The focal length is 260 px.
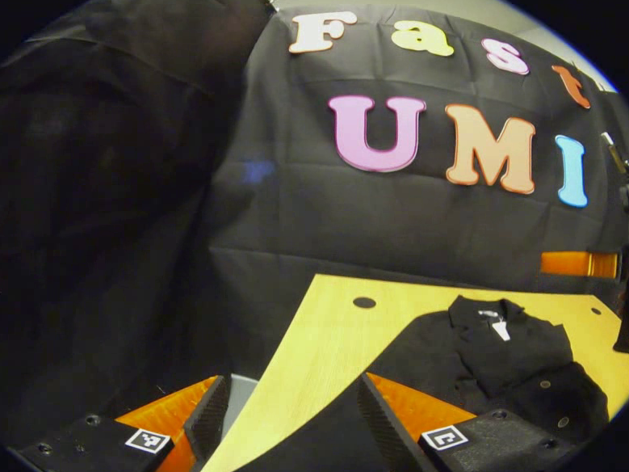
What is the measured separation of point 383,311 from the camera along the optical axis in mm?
484

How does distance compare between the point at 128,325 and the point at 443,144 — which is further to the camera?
the point at 443,144

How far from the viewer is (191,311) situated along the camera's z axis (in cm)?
67.8

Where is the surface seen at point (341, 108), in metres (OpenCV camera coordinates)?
(0.096, -0.478, 0.747)

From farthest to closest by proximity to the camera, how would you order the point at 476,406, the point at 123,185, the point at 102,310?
the point at 123,185 → the point at 102,310 → the point at 476,406

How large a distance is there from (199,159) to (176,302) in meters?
0.456

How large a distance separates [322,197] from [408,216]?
27.9cm

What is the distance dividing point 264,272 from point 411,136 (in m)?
0.723

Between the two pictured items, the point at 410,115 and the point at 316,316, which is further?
the point at 410,115

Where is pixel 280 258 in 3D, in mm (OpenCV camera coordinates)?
(-117, 86, 873)

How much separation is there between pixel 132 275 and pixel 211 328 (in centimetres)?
54.1

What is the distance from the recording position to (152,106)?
1.249 ft

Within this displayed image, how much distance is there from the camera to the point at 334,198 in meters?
0.802

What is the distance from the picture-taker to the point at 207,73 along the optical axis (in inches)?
20.81

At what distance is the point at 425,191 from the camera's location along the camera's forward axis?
72.7 centimetres

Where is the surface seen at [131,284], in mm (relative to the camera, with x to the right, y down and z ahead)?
(-357, 99, 399)

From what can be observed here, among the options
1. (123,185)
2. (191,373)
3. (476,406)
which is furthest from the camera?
(191,373)

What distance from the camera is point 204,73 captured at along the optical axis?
20.31 inches

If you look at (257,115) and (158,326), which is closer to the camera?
(158,326)

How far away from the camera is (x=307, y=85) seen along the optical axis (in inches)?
29.71

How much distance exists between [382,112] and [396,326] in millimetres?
702

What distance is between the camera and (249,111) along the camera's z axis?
2.575 ft

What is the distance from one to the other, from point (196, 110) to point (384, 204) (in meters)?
0.624
